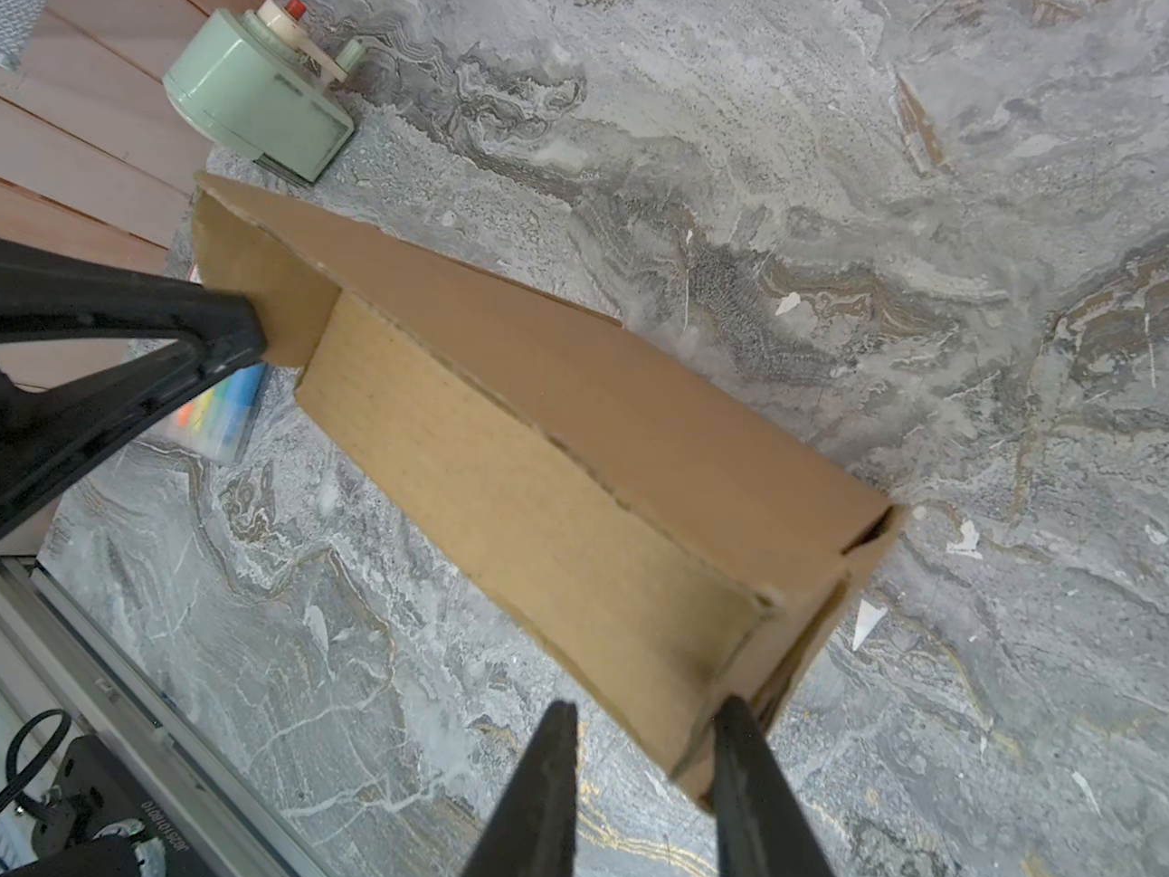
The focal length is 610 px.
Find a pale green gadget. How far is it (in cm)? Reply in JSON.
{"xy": [242, 81], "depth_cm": 36.0}
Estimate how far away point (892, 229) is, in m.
0.27
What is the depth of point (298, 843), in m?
0.33
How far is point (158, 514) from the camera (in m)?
0.42
